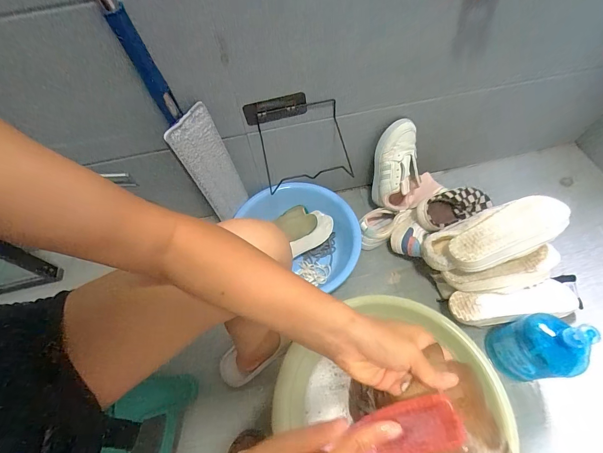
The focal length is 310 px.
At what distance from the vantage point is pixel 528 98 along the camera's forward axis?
0.787 metres

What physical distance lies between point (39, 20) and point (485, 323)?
0.970m

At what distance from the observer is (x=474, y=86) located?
721 mm

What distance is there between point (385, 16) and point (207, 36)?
402 mm

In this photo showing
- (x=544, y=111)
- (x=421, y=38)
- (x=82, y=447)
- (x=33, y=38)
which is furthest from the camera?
(x=544, y=111)

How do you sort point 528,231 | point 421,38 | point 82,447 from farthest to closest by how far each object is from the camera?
point 421,38, point 528,231, point 82,447

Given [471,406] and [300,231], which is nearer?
[471,406]

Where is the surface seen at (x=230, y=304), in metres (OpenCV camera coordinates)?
(-0.074, 0.081, 0.318)

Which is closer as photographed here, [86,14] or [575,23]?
[86,14]

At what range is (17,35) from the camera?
1.641 feet

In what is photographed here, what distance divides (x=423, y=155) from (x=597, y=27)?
16.88 inches

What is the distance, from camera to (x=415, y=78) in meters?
0.686

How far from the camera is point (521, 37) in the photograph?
0.649m

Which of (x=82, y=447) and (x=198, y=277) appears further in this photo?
(x=82, y=447)

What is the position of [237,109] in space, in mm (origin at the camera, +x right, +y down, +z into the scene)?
(-136, -246, 646)

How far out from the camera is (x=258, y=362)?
69.0 cm

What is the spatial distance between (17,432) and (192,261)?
0.298 metres

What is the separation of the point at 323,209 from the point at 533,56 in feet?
1.965

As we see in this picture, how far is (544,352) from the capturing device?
0.568 metres

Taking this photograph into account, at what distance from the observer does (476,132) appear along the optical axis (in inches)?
33.82

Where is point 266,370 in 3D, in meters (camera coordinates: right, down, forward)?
(-0.085, 0.353, 0.754)

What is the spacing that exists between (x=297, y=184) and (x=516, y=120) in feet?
2.039

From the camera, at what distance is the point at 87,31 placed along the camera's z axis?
1.538ft
